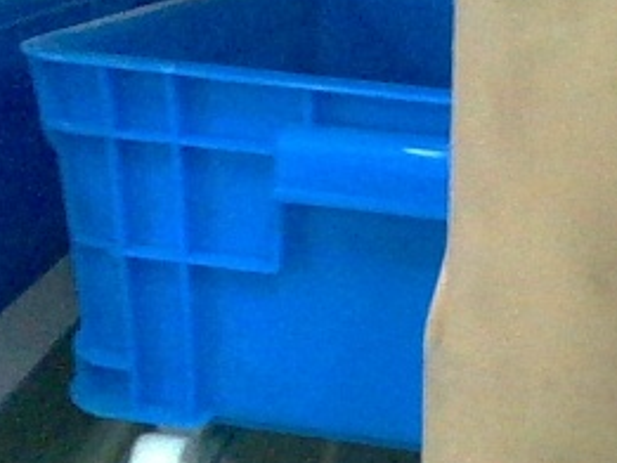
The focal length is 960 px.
Q1. From this vantage point, how far off is the tray @ x=355, y=265 (mm)?
A1. 380 mm.

Q2. Of the two, pixel x=216, y=180 and pixel x=497, y=355, which is closest to the camera?
A2. Pixel x=497, y=355 is closest.

Q3. Can you tell how far pixel x=516, y=412 is from the camera (mm)?
A3. The depth is 59 mm.

Q4. Are the camera and pixel x=88, y=407 less than 700 mm apart?
A4. Yes.

Q5. depth of pixel x=299, y=388
Report lengths in mm.
A5. Looks like 409 mm.

Q6. Estimate the distance from the camera to pixel x=185, y=369. Report lengths in mm.
A6. Depth: 411 mm.

Q7. What distance is pixel x=556, y=393 from the camera at (mm)?
A7. About 57 mm from the camera.

